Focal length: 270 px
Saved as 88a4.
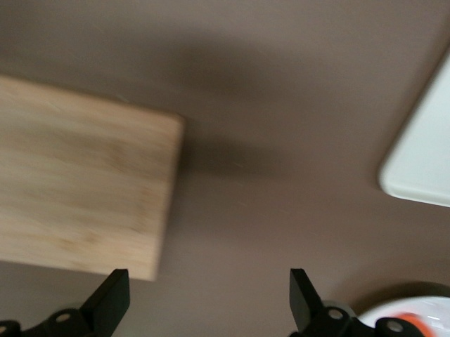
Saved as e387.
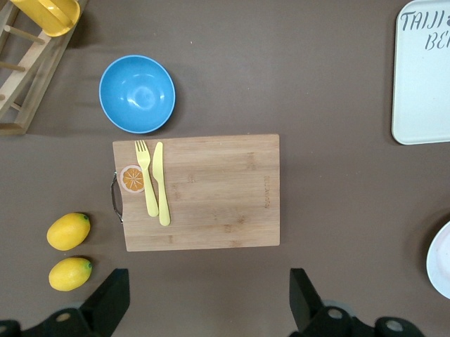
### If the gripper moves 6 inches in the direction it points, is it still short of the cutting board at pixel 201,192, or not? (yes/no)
yes

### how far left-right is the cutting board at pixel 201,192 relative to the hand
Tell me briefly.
That's 1.6 inches left.

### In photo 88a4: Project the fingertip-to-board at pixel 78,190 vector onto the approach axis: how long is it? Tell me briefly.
Something like 5.3 inches.

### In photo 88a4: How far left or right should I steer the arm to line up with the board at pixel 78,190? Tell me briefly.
6.0 inches left, approximately.

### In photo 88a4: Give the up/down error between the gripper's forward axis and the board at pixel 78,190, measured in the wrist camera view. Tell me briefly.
Move 1.2 inches up.

